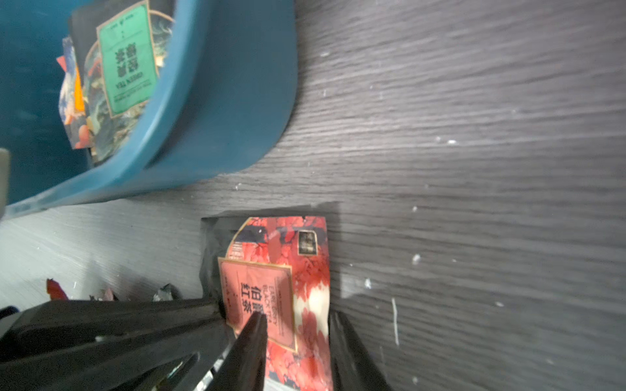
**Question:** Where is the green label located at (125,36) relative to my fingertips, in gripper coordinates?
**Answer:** left 9.4 centimetres, up 10.7 centimetres and forward 7.4 centimetres

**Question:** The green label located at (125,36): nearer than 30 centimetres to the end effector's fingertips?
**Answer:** yes

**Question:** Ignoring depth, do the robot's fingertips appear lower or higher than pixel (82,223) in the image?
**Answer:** lower

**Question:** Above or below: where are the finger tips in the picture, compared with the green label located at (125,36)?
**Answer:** below

